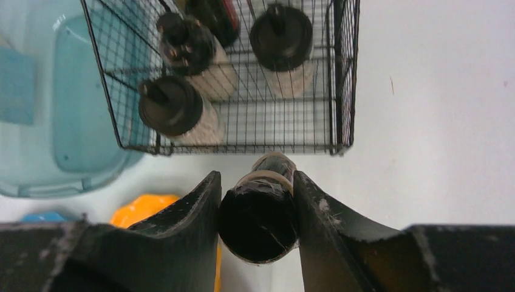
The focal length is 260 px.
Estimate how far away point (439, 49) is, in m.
0.363
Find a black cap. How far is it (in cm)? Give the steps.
Location: (281, 31)
Opposite edges: (249, 37), (312, 37)
Span in pixels = 312 - 249 = 63 px
Real span ≈ 6.1 cm
Distance from the camera = focal length · real span / span in pixels = 260 · 6.1 / 63 = 25.2 cm
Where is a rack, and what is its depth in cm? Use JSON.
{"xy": [303, 124], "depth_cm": 38.2}
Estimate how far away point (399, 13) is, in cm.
38.1
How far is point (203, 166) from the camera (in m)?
0.399
